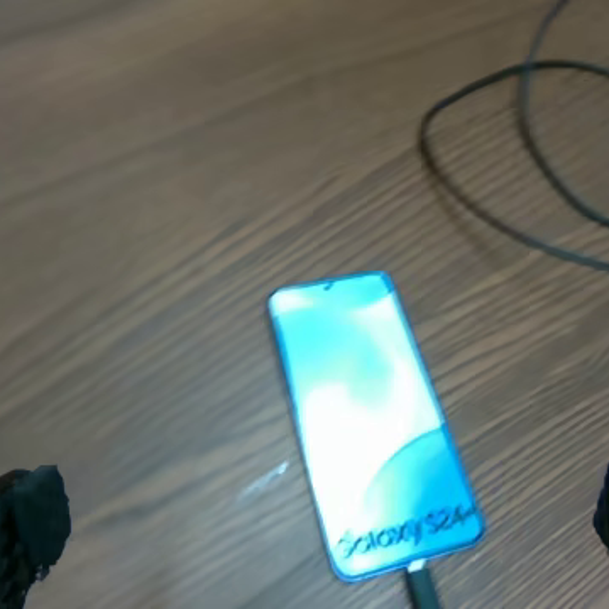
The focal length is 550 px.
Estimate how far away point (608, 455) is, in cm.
29.2
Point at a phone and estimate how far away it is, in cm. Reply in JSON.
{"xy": [393, 496], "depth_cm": 26.7}
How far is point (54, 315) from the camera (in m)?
0.316
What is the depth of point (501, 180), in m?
0.392
